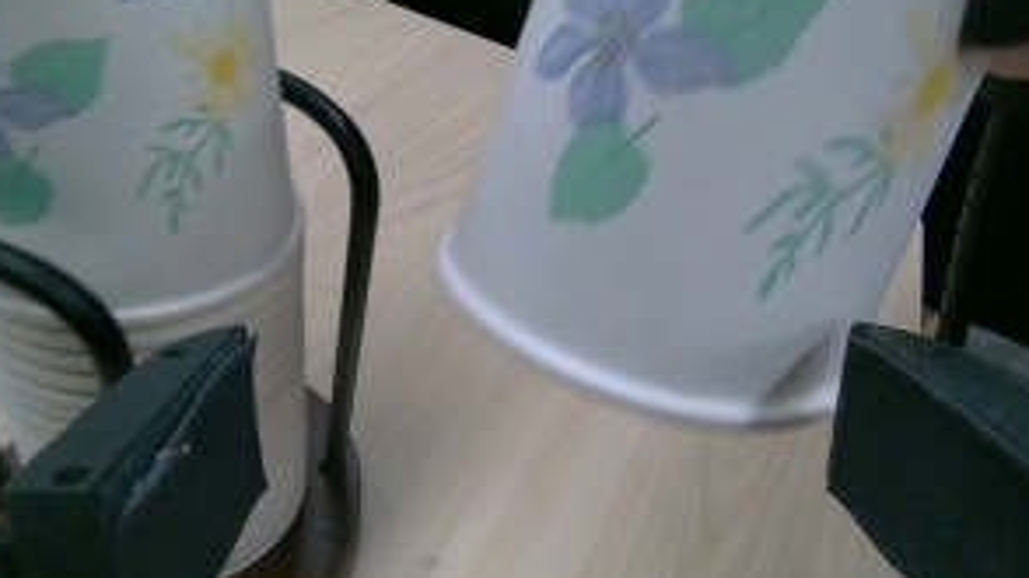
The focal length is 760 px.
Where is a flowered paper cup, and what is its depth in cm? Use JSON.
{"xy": [743, 85], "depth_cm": 8.5}
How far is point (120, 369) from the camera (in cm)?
12.6
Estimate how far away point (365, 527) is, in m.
0.241
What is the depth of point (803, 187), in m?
0.089
